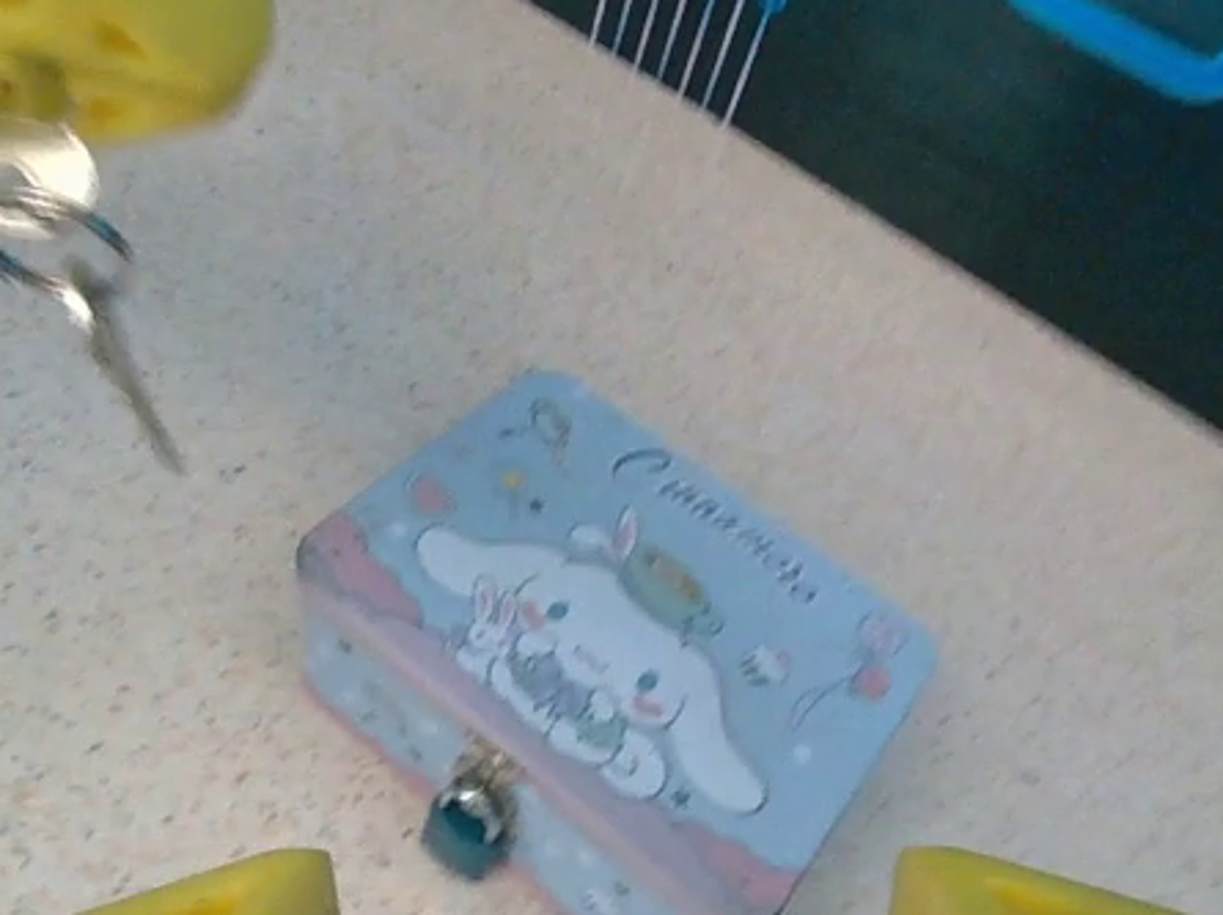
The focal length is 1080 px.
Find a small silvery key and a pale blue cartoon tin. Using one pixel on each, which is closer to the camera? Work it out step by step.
Small silvery key: at (17, 174), depth ~ 10.7 cm
Pale blue cartoon tin: at (638, 696), depth ~ 31.7 cm
Compare the depths: 10.7 < 31.7
Answer: small silvery key
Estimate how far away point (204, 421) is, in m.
0.439
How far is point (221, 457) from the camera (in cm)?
43.0
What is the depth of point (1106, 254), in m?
0.583
